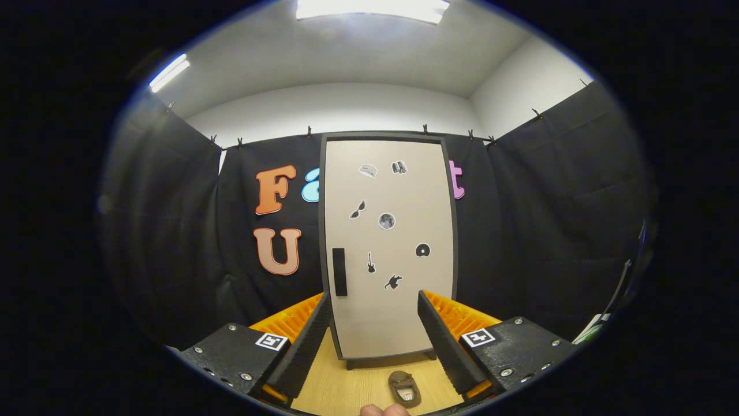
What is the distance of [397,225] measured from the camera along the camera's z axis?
0.483 metres

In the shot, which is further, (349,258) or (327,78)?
(327,78)

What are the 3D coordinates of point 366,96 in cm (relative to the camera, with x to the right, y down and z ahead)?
(-7.8, -130.2, 145.9)

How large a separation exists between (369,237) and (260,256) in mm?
786

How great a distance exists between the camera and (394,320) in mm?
455

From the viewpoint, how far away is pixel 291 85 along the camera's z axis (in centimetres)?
139.8

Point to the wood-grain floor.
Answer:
(346, 387)

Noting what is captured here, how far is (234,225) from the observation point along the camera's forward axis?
2.972ft

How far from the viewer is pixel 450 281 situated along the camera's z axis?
0.481 metres

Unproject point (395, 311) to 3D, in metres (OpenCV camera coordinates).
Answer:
(0.057, 0.304, 0.458)

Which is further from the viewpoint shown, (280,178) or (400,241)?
(280,178)

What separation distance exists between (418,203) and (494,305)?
1.054 metres

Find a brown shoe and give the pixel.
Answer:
(404, 389)

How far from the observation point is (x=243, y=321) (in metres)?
0.747

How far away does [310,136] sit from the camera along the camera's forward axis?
102.1 centimetres

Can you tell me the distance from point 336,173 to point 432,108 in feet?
5.428

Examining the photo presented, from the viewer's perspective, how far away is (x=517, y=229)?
0.888m

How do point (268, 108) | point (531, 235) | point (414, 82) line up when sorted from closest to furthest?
point (531, 235)
point (268, 108)
point (414, 82)

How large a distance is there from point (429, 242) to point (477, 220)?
695 mm

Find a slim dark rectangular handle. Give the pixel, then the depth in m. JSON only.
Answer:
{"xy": [339, 271], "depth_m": 0.434}
